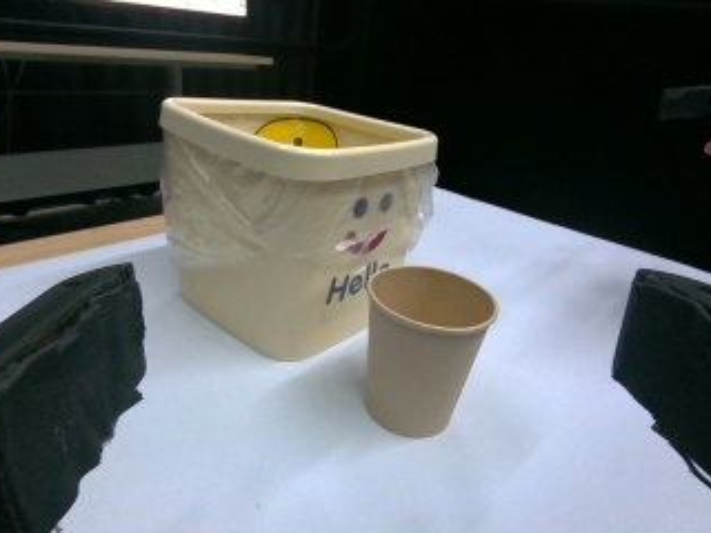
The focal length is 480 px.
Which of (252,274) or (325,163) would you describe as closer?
(325,163)

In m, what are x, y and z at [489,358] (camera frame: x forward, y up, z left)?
(0.374, -0.071, -0.102)

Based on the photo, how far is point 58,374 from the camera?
0.189 feet

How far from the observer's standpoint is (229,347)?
0.340 m

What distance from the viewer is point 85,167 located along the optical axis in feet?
4.475

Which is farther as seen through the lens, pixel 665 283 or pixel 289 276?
pixel 289 276

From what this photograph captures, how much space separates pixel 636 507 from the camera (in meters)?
0.262

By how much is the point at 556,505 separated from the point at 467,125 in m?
0.856

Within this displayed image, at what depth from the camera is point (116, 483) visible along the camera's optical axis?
227mm

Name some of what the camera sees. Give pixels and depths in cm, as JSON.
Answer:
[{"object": "cup", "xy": [429, 349], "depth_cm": 24.6}]

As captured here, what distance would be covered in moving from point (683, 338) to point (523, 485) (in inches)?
8.70

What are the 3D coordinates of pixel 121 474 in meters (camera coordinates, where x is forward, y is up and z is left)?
(0.232, -0.103, 0.116)

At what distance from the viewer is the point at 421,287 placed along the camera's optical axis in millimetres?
309

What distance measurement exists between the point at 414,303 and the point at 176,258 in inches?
7.18

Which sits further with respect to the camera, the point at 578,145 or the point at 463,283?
the point at 578,145

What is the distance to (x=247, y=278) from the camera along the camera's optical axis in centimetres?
31.9

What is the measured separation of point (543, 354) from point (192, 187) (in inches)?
11.66

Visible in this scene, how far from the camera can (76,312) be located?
0.207 feet
